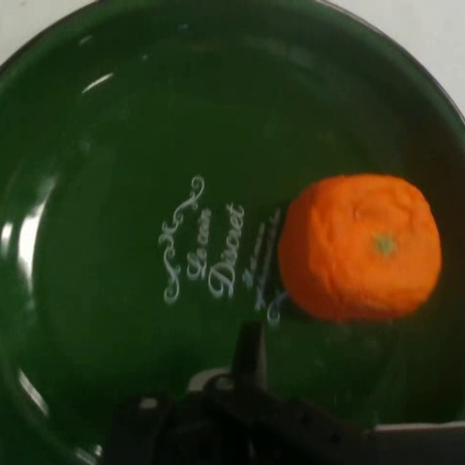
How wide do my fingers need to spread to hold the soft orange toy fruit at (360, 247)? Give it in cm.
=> About 6.4 cm.
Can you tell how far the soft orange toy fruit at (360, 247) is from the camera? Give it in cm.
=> About 21.2 cm.
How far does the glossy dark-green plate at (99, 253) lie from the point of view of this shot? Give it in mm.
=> About 242 mm.
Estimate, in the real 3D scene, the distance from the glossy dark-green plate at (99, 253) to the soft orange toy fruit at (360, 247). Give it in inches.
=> About 4.3 in.
